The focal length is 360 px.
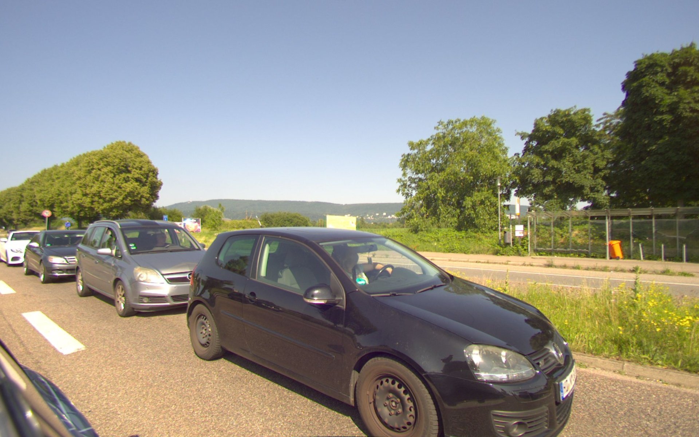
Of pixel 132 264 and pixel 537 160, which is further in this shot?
pixel 537 160

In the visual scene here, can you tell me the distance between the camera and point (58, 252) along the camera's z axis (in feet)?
32.6

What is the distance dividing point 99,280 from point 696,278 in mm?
18282

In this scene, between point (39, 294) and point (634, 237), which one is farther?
point (634, 237)

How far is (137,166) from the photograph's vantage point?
6338 cm

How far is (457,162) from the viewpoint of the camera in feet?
87.2

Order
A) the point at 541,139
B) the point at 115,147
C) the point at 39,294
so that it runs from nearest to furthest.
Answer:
the point at 39,294
the point at 541,139
the point at 115,147

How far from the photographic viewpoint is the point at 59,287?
9.12 meters

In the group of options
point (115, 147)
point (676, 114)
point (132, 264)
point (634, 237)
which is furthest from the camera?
point (115, 147)

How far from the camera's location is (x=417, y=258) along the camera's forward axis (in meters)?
3.97

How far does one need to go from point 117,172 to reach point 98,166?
2.75m

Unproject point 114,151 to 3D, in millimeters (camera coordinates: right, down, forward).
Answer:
(-40279, -11236, 63859)

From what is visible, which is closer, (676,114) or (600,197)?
(676,114)

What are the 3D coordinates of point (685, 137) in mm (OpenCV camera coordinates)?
(20391, -4600, 21684)

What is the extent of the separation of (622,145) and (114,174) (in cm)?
6909

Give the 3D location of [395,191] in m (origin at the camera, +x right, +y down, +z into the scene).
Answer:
(4.51, -2.18, 32.13)

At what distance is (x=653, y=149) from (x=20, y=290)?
3103cm

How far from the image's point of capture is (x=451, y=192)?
2904cm

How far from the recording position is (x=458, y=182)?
32.5 meters

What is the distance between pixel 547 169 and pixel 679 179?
739cm

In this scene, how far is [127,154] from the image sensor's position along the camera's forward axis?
64.9 metres

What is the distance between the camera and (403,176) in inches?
1234

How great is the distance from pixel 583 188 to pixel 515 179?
4.38 meters
